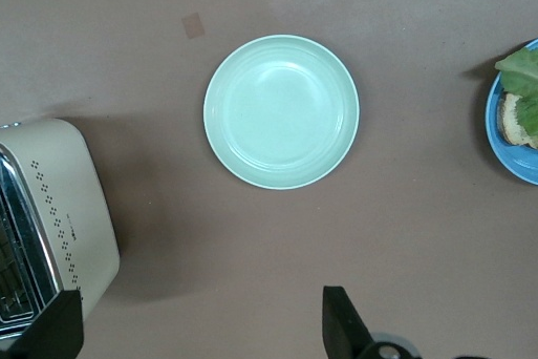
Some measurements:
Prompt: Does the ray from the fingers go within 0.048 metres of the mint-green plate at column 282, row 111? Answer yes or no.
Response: no

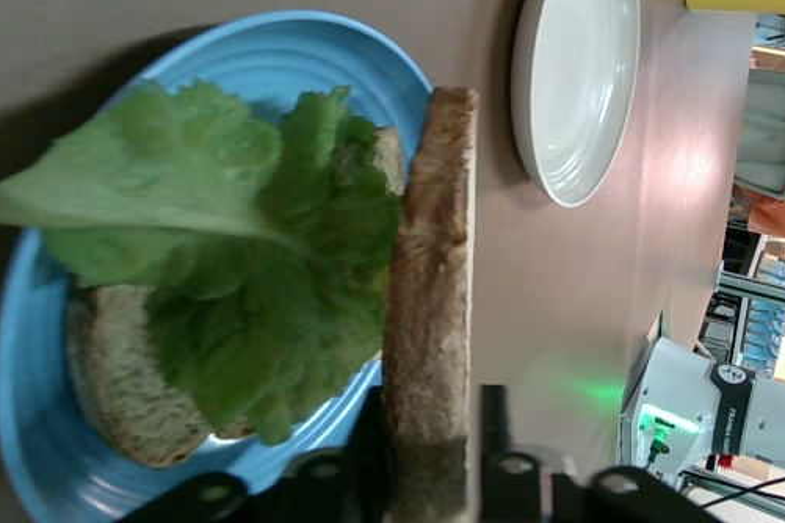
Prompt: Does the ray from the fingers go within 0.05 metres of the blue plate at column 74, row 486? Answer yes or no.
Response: no

